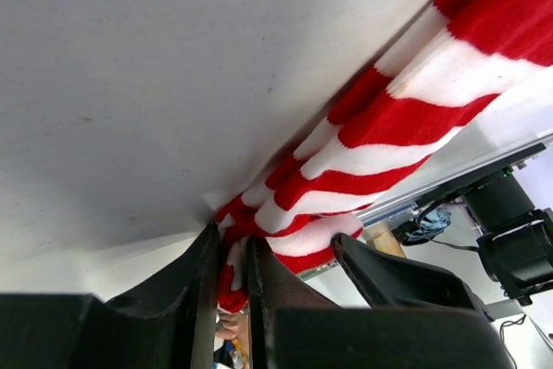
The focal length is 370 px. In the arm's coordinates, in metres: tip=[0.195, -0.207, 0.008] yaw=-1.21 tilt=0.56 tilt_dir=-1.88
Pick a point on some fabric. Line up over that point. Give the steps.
Fabric: pixel (480, 41)
Spot straight below the gripper: (227, 218)
Error right in the image: about 0.055 m
Error up in the image: about 0.088 m
Image right, in the arm's axes = (cos(yaw), sin(yaw)) = (cos(-1.21), sin(-1.21)) = (0.353, -0.936)
Image up, in the arm's axes = (-sin(yaw), cos(yaw)) = (0.936, 0.353)
Move = error right * image right + error up * image up = 0.055 * (0.353, -0.936) + 0.088 * (0.936, 0.353) = (0.102, -0.020) m
Goal = tip + move = (0.195, -0.207) + (0.102, -0.020) = (0.297, -0.227) m
Length of the move = sqrt(0.102^2 + (-0.020)^2) = 0.104 m
Lined up before moving (within 0.02 m)? 0.104 >= 0.02, so no
